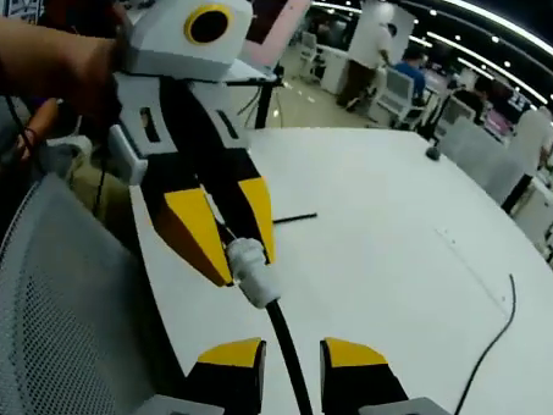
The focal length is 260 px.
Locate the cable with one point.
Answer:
[302,400]

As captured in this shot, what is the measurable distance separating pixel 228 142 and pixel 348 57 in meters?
3.95

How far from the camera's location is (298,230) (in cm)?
42.4

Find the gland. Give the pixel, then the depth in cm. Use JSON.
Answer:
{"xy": [250, 270], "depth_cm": 11.8}

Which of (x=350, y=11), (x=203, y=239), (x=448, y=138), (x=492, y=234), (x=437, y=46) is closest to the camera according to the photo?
(x=203, y=239)

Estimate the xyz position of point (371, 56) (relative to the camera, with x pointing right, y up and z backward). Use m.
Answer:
(1.301, 2.102, -2.967)

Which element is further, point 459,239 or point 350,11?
point 350,11

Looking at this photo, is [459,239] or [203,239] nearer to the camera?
[203,239]

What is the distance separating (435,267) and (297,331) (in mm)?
321

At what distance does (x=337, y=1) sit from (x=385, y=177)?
629.6 cm

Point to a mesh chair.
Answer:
[64,339]

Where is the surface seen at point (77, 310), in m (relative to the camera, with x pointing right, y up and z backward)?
(-0.186, -0.094, -0.173)

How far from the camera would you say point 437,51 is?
2.77 m

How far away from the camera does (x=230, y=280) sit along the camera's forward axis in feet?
0.38

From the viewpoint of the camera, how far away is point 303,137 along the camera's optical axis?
699mm

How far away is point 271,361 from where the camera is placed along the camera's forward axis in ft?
0.84

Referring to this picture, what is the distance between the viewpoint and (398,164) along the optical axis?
740mm

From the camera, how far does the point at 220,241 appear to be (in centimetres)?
12.0

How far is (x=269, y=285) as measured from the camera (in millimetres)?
117

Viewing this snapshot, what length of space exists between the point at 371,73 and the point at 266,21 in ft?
10.64
